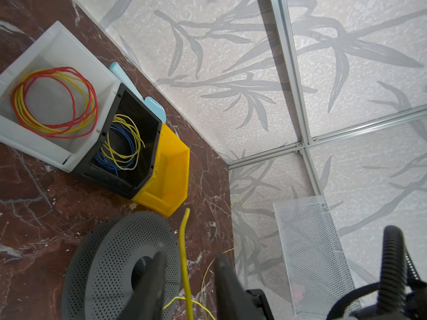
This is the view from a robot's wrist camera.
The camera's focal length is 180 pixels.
Check whether the white bin at x=31, y=141 sits less than 10 cm away from the jaw tips. Write 1 for yes and 0 for no.
=> 0
